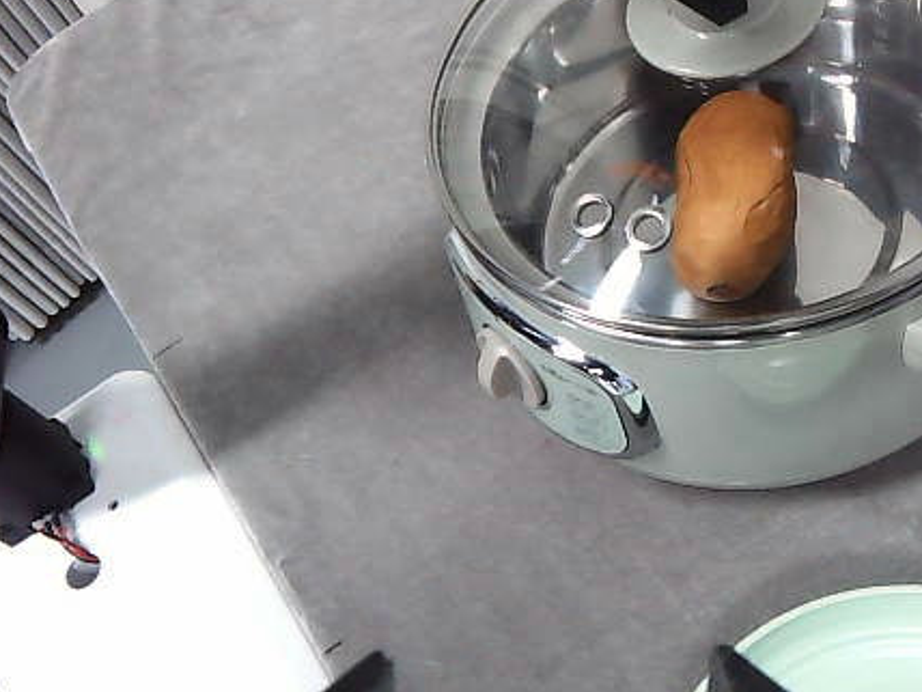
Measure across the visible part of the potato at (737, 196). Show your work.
True size ~ 4.9 cm
Edges: (676, 192), (796, 200)
Size in pixels = sqrt((796 - 676)**2 + (200 - 192)**2) = 120 px
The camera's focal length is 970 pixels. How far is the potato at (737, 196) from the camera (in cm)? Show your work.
Distance from the camera = focal length * true size / size in pixels = 970 * 4.9 / 120 = 39.6 cm
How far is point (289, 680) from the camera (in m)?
0.46
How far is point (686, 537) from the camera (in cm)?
44.1
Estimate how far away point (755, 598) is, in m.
0.42
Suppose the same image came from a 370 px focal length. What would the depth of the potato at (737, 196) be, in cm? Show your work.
Distance from the camera = focal length * true size / size in pixels = 370 * 4.9 / 120 = 15.1 cm
